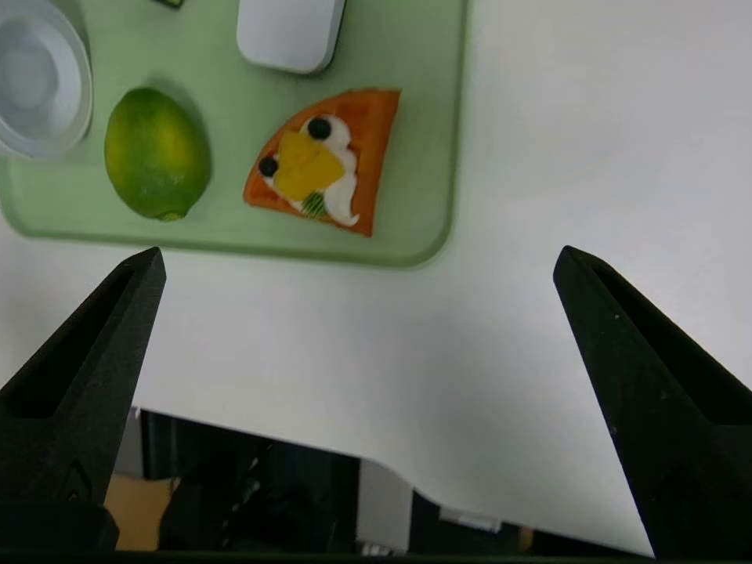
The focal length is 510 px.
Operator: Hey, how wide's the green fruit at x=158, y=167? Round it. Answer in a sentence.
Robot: The estimated width of the green fruit at x=158, y=167 is 7 cm.
